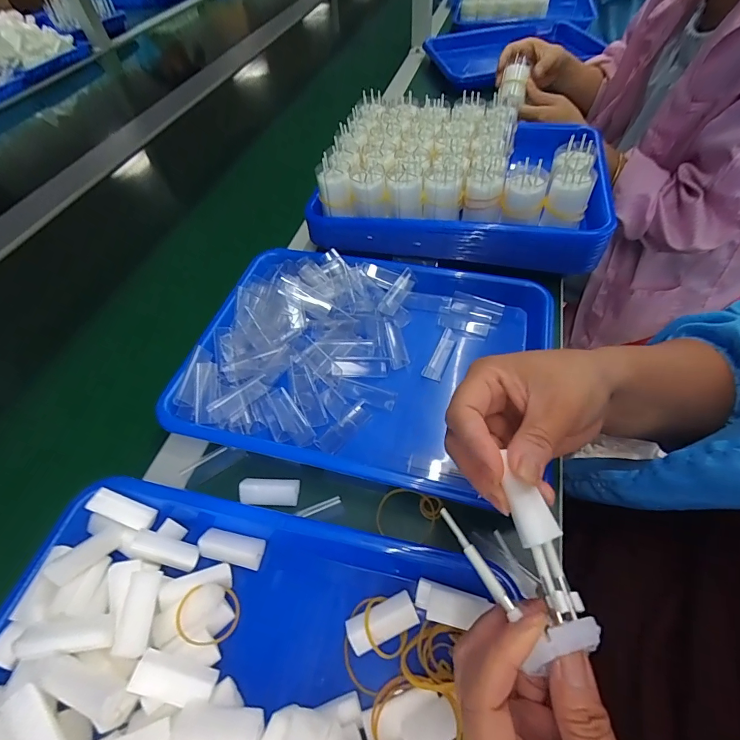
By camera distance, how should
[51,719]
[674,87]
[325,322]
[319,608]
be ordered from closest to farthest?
[51,719] → [319,608] → [325,322] → [674,87]

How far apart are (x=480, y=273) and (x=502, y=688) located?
362 millimetres

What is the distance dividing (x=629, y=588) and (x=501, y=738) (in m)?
0.162

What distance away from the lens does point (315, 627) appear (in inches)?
10.79

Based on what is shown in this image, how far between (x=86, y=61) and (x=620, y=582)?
60.36 inches

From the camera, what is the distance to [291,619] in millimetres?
277

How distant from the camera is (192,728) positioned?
8.46 inches

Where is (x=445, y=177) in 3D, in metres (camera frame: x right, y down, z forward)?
(0.079, -0.200, 0.417)

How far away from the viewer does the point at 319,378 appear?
371 millimetres

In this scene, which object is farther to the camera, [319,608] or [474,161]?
[474,161]

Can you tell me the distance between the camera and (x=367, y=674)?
25.1 cm

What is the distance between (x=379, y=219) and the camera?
445 mm

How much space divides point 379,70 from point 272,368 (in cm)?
101.2

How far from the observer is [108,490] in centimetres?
30.6

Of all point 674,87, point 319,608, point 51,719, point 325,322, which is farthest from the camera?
point 674,87

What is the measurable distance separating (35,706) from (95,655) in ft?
0.099

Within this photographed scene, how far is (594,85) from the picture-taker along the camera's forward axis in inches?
28.05

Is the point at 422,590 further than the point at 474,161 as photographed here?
No

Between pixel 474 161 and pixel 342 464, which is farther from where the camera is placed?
pixel 474 161

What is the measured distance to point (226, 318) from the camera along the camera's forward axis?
0.410m

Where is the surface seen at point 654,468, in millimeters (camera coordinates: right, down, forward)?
(179, 62, 252)

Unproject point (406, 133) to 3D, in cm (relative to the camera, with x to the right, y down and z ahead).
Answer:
(4.4, -28.4, 48.1)
